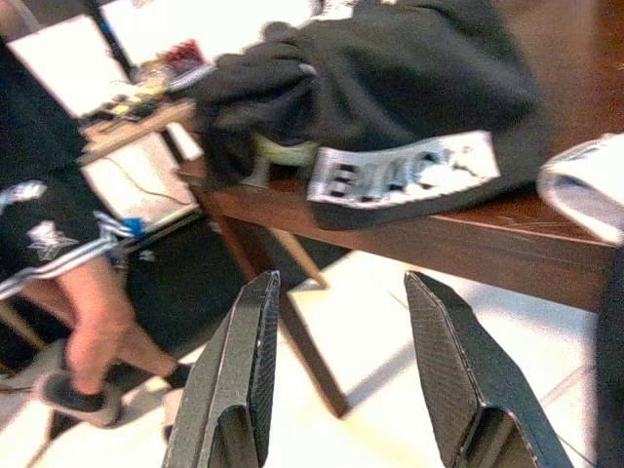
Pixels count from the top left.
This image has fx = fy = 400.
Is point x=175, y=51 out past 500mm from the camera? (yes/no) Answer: Yes.
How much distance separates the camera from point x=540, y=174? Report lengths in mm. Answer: 254
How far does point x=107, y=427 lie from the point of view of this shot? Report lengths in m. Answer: 1.178
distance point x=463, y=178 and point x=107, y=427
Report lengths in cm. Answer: 130.2
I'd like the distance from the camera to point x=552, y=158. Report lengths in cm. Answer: 26.8
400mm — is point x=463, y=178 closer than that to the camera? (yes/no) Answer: Yes.
